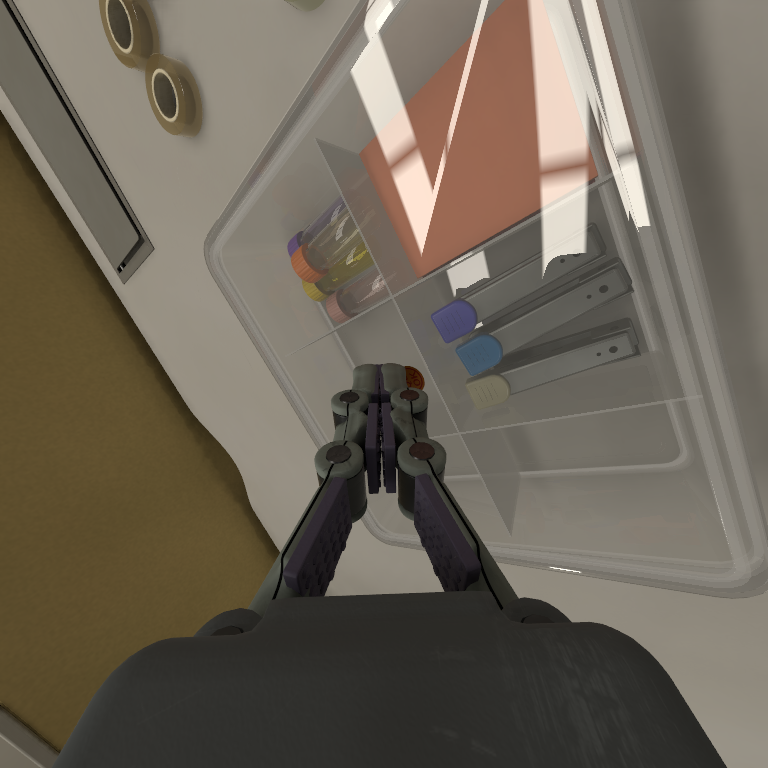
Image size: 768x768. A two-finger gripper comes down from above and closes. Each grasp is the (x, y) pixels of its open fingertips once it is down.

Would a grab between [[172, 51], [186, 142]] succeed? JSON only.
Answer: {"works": true}

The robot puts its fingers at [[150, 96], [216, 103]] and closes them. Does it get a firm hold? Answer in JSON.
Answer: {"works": true}

